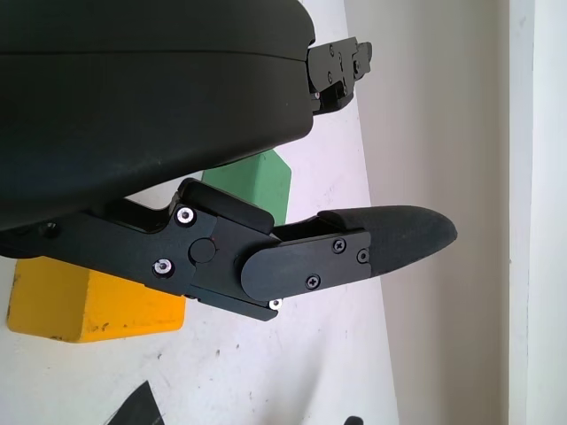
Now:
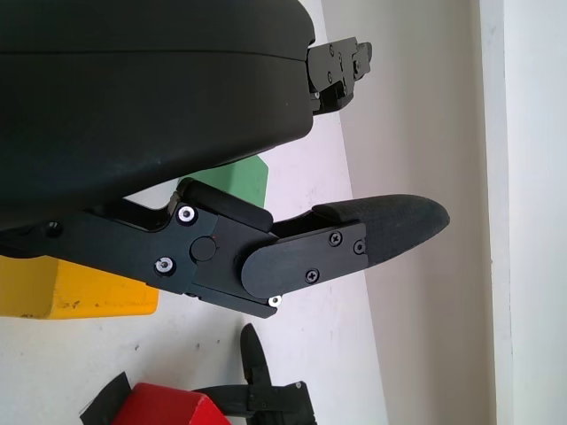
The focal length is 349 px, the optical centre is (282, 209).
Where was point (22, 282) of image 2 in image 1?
[51, 303]
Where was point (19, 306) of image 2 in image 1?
[49, 327]
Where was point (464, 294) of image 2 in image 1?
[481, 294]
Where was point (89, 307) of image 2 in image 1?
[118, 328]
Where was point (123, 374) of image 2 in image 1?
[146, 382]
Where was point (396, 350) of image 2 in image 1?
[409, 348]
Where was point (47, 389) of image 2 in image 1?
[73, 401]
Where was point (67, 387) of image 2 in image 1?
[93, 398]
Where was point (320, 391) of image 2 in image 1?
[333, 392]
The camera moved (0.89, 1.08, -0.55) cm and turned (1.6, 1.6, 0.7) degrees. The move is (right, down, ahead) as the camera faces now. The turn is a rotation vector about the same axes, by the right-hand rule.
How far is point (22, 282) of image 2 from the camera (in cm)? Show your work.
Match in image 1: (51, 303)
Lens distortion: small
Corrected for the turn = (51, 303) rotated by (-1.6, -1.6, -0.7) degrees = (36, 318)
Disparity in y = 318 - 282 = 36 px
Pixels from centre = 318 - 209 = 109 px
Depth = (focal length * move down - pixels from centre * move ahead) / disparity = (349 * 1.08 - 109 * (-0.55)) / 36 = (376.92 - (-59.95)) / 36 = 436.87 / 36 = 12.1 cm
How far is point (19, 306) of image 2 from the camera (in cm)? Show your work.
Match in image 1: (49, 327)
Lens distortion: small
Corrected for the turn = (49, 327) rotated by (-1.6, -1.6, -0.7) degrees = (34, 343)
Disparity in y = 343 - 306 = 37 px
Pixels from centre = 343 - 209 = 134 px
Depth = (focal length * move down - pixels from centre * move ahead) / disparity = (349 * 1.08 - 134 * (-0.55)) / 37 = (376.92 - (-73.7)) / 37 = 450.62 / 37 = 12.2 cm
